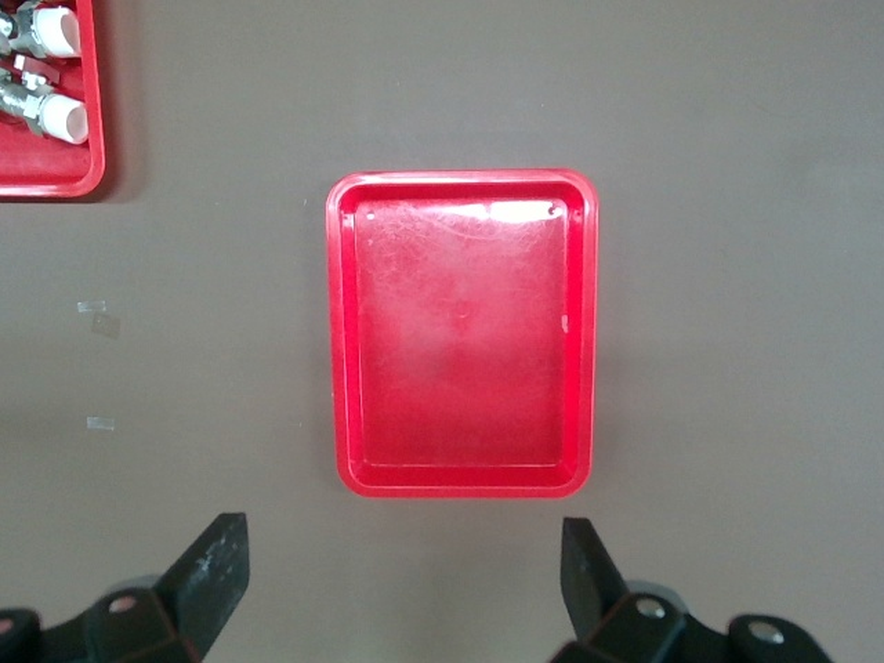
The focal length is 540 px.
Find the true width of the red tray seen at (462,272). -> roughly 26.1 cm
How far off is the red tray seen at (462,272) from whoever took this picture? -> roughly 55.3 cm
